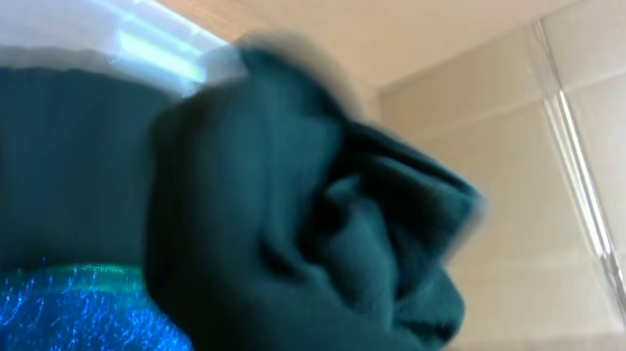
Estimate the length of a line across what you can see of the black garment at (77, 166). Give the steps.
Actual size ~ 13.0 cm
Edge pixels: (74, 263), (81, 70)
Size in the image = sqrt((81 - 74)**2 + (263 - 70)**2) = 193 px
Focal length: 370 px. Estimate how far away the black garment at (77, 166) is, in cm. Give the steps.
Depth = focal length * actual size / size in the image = 370 * 13.0 / 193 = 24.9 cm
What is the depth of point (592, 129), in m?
0.777
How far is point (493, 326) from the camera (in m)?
0.915
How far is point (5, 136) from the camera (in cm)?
20.8
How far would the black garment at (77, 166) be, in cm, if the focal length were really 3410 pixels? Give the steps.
Depth = focal length * actual size / size in the image = 3410 * 13.0 / 193 = 229.7 cm
